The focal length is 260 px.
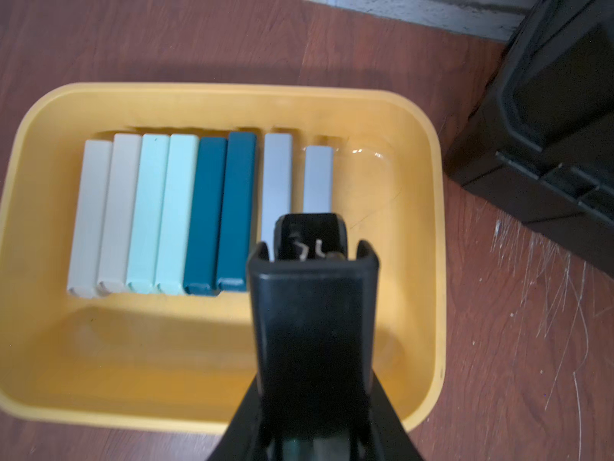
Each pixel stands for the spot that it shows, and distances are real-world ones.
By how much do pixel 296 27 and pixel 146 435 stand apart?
0.431 m

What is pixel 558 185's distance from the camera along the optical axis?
0.162 metres

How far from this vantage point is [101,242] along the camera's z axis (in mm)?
246

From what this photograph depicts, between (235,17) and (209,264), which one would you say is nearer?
(209,264)

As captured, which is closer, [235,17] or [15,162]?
[15,162]

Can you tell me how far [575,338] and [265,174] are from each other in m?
0.341

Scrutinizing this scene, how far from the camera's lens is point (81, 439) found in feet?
0.852

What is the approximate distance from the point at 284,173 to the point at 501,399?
294 millimetres

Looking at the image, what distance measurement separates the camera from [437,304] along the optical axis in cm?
18.5

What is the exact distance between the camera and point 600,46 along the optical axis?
4.34 inches

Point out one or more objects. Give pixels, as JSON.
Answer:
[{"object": "black pruning plier", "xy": [313, 319]}]

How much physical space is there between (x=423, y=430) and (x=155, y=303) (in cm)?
28.8

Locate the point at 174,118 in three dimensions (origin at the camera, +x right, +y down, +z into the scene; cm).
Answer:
(-12.3, -9.8, 24.9)

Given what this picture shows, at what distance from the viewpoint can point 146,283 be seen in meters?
0.238

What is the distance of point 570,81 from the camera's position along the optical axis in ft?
0.409

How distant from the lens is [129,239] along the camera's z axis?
0.245 m

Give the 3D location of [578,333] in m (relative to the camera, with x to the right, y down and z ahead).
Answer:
(0.273, 0.096, 0.245)

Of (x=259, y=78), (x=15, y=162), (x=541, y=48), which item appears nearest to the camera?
(x=541, y=48)
